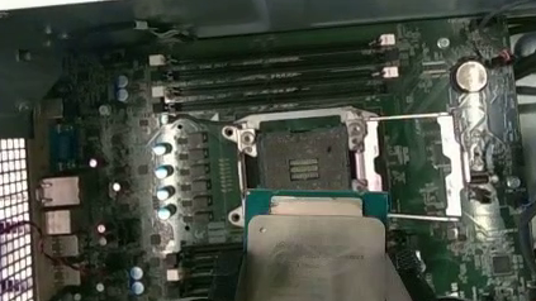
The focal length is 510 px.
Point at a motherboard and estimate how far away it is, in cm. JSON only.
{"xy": [169, 127], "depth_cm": 33.0}
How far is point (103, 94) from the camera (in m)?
0.33
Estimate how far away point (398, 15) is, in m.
0.32
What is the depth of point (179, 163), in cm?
32.8
